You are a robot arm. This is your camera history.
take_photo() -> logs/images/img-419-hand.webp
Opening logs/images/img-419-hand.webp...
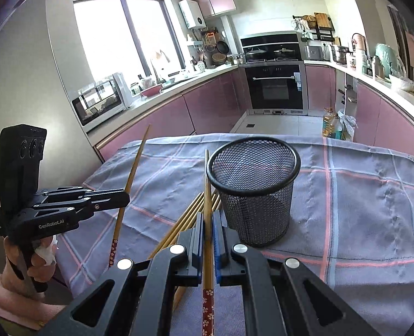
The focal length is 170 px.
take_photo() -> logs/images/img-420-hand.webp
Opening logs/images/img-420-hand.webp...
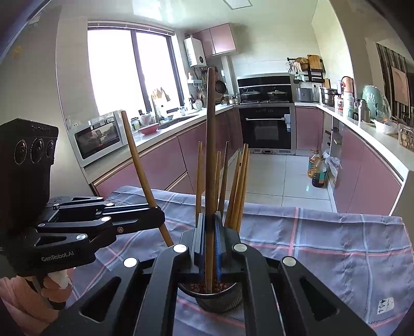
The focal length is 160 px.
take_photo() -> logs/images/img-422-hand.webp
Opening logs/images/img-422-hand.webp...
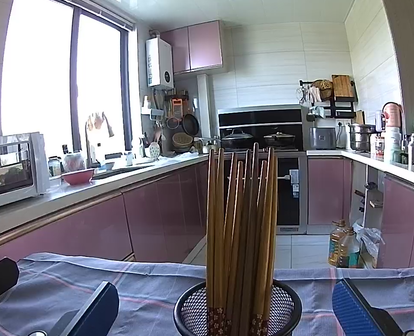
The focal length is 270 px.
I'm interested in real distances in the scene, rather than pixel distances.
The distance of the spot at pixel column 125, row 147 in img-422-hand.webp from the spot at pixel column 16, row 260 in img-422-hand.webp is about 77.7in.
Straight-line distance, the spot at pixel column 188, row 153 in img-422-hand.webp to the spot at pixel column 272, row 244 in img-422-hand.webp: 92.1in.
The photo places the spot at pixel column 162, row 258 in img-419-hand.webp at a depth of 2.7in.
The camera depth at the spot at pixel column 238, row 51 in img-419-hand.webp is 88.6in.
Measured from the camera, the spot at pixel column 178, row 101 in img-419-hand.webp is 42.9in away.
